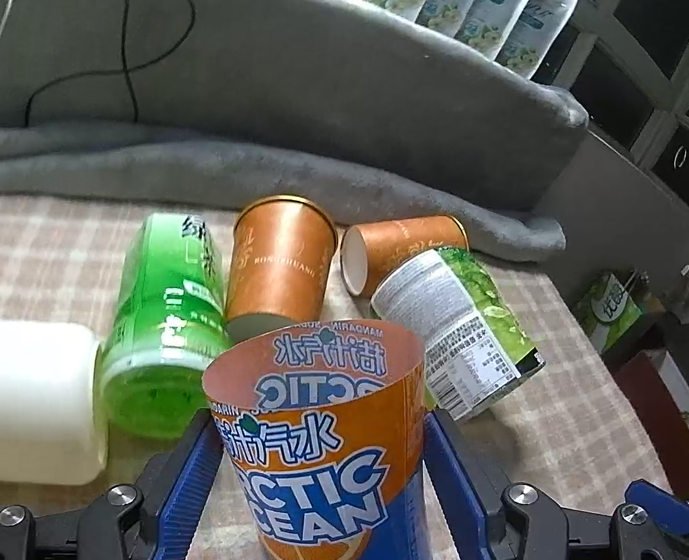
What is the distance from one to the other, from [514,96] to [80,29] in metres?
0.42

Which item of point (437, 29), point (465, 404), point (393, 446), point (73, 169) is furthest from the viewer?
point (437, 29)

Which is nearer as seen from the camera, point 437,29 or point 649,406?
point 437,29

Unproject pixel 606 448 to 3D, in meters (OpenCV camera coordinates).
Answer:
(0.241, 0.146, 0.283)

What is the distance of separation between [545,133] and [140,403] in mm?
478

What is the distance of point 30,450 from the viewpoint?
0.352ft

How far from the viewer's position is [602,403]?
32.8 cm

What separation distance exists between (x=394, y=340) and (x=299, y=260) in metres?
0.13

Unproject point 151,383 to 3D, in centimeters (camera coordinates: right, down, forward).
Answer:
(-7.8, 4.1, 14.6)

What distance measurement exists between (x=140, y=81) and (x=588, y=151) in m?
0.52

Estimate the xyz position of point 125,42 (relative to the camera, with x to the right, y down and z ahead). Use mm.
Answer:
(-170, -195, 246)

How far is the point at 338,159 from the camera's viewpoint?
38.3 cm

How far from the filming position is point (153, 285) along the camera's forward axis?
177 mm

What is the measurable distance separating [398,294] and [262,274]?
0.265ft

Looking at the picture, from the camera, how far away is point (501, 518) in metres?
0.07

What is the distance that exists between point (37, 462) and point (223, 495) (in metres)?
0.09

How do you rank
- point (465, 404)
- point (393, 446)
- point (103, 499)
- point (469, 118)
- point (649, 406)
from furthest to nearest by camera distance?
point (649, 406), point (469, 118), point (465, 404), point (393, 446), point (103, 499)

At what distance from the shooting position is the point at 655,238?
64.0cm

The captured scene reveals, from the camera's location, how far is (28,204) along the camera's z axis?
251mm

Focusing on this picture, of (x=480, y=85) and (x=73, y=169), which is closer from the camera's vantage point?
(x=73, y=169)

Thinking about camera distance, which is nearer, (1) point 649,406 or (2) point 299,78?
(2) point 299,78

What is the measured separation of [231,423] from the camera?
8.6 centimetres

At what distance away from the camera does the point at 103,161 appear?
0.27 meters
